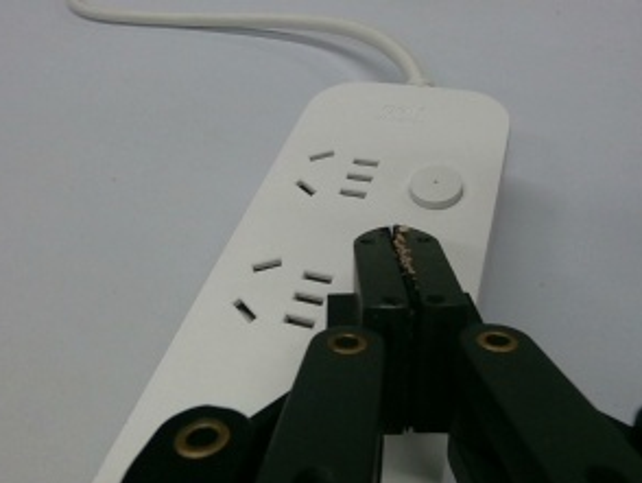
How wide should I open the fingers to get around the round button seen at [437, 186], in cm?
1.4 cm
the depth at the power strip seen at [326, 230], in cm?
12.6 cm
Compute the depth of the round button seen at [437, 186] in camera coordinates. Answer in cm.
12.8 cm
